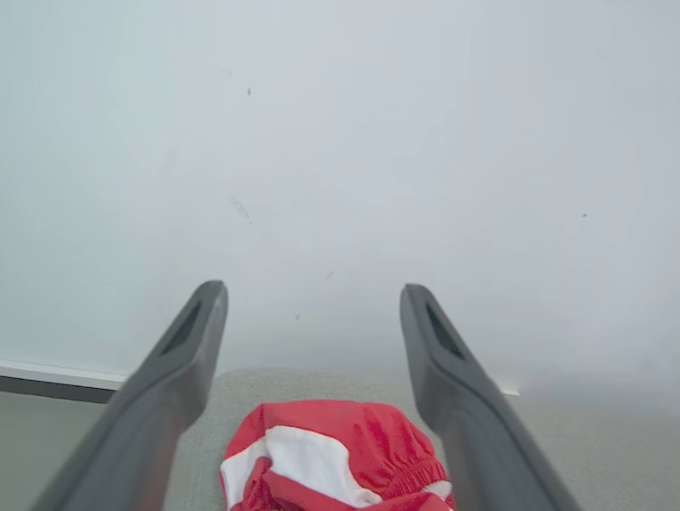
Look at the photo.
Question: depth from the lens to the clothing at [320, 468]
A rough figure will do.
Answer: Approximately 304 mm.

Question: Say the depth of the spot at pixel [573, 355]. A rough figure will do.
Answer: Approximately 813 mm.

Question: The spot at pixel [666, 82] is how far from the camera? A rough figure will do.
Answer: Approximately 584 mm.

